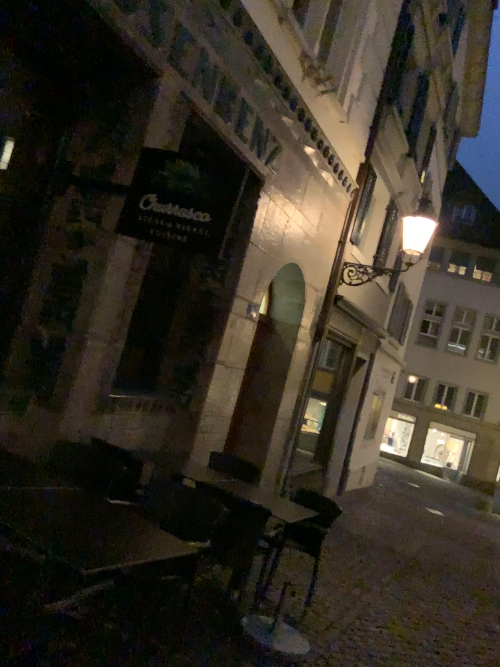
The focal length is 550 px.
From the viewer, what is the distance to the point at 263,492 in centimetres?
423

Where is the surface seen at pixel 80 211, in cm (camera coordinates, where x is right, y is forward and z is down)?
(-116, 379, -79)

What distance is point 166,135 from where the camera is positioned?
392cm

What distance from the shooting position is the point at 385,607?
4652 mm

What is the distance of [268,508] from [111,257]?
204 cm

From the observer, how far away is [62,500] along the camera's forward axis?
2.29 m

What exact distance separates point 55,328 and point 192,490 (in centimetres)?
145

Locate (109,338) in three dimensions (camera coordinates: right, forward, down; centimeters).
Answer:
(-99, 389, 9)

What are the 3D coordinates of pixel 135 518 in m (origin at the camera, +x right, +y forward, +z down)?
(-0.49, 2.36, 0.82)

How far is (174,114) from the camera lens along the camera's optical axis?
398 centimetres

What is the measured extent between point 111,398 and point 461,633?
3.46m

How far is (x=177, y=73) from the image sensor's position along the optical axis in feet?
13.0

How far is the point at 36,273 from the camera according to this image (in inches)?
149

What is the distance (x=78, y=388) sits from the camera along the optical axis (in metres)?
3.76

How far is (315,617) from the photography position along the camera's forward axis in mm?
3986
